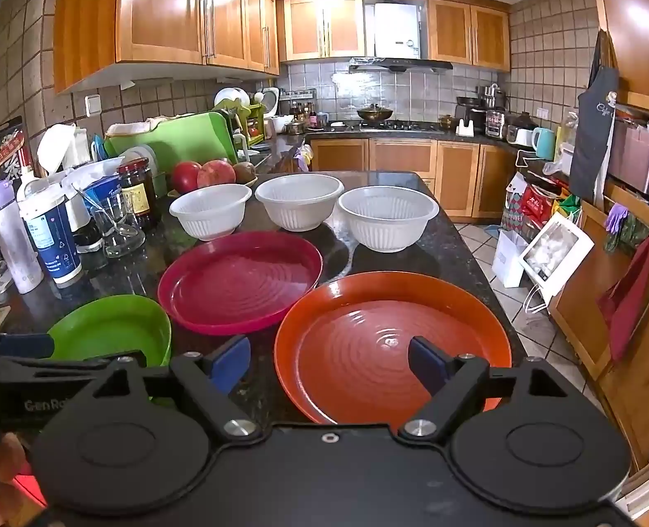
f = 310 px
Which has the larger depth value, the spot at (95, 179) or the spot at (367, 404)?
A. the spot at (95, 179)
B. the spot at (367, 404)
A
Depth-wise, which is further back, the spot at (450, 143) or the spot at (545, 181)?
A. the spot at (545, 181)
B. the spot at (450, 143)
B
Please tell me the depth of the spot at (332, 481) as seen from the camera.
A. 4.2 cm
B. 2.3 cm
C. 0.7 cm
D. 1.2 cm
A
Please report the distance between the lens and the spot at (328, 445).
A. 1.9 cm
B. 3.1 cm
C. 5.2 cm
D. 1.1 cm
C
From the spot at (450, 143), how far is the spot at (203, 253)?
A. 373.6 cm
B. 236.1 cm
B
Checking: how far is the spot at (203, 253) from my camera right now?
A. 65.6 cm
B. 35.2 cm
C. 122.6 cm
B
